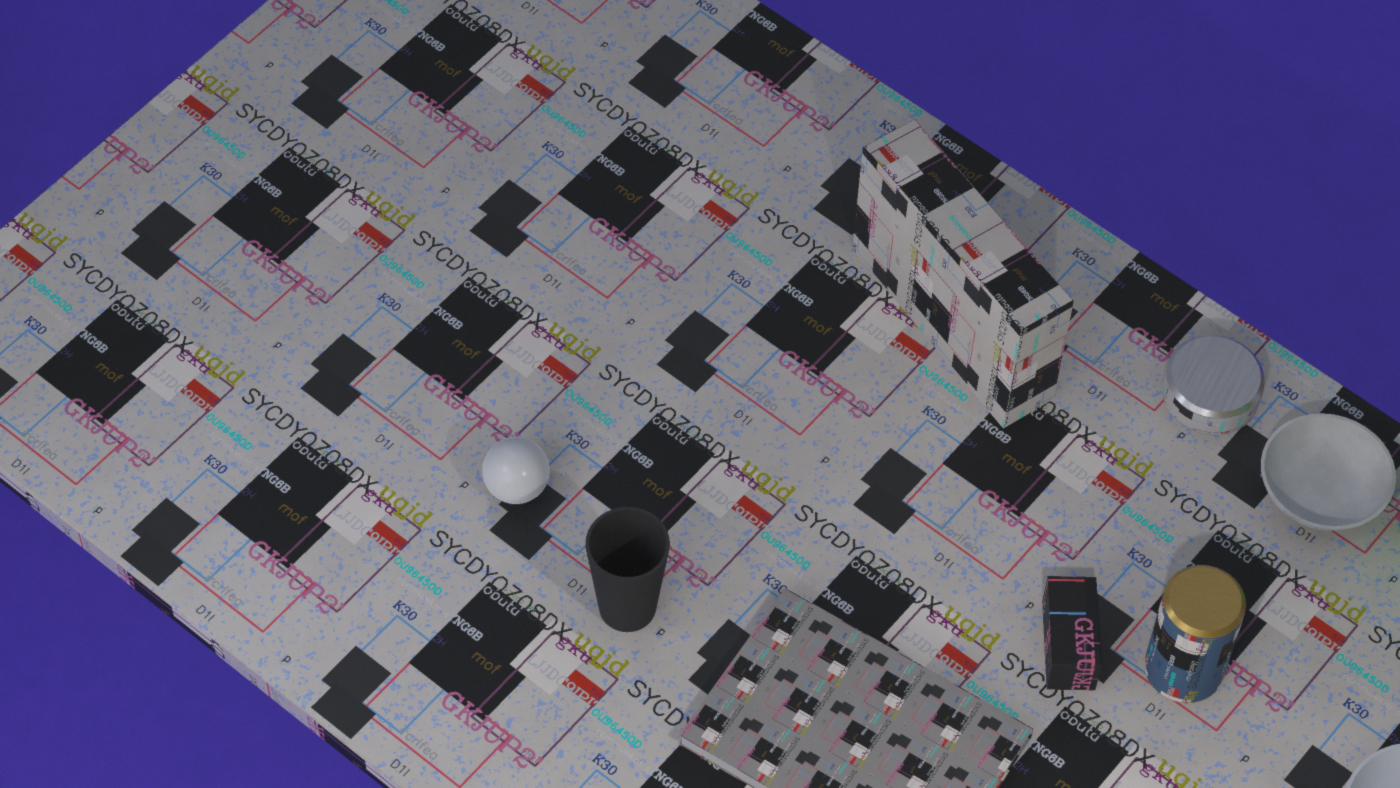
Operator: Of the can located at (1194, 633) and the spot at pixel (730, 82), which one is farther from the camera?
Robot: The spot at pixel (730, 82)
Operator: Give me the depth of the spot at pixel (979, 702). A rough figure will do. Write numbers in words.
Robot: Two hundred seventy centimetres
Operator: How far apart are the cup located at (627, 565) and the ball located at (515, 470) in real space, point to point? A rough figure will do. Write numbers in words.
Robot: Twelve centimetres
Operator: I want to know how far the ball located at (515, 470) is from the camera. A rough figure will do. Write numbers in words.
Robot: Two hundred seventy-seven centimetres
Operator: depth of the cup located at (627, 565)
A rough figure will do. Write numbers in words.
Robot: Two hundred seventy-five centimetres
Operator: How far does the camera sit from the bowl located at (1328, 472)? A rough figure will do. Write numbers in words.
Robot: Two hundred eighty-four centimetres
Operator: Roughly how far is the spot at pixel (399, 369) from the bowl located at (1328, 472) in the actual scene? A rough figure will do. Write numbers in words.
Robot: Eighty-one centimetres
